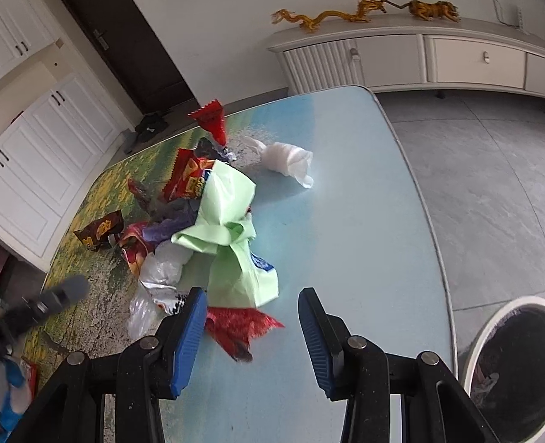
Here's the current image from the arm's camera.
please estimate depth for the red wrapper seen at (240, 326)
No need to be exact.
151 mm
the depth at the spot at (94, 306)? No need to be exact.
241 mm
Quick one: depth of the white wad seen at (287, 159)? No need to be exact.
227 mm
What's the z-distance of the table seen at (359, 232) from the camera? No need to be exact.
189 mm
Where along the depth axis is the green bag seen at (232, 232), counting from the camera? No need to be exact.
169 mm
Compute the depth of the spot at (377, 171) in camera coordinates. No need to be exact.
218 mm
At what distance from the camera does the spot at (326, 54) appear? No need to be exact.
832 mm
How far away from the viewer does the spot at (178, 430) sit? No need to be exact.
133 mm
